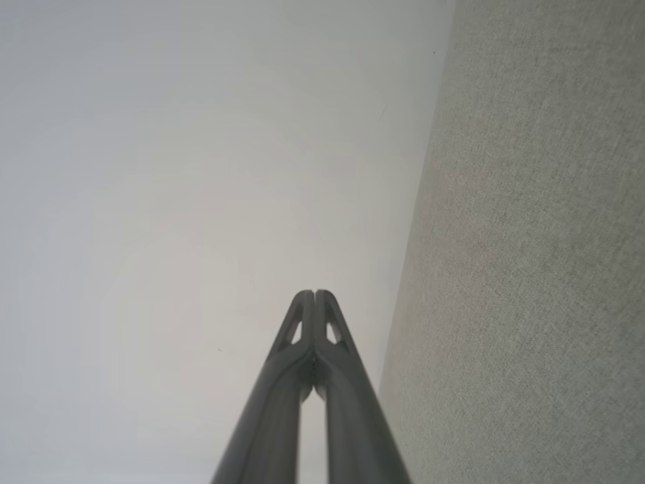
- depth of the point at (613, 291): 14cm.
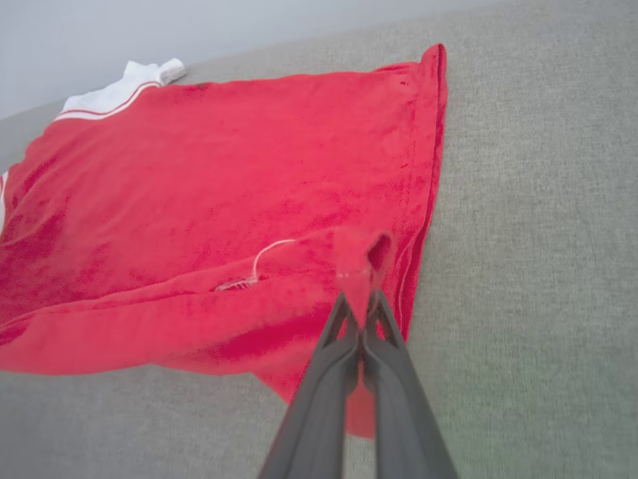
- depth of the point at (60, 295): 26cm.
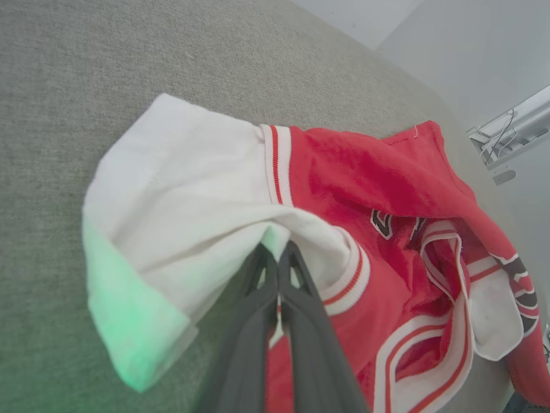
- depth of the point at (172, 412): 11cm.
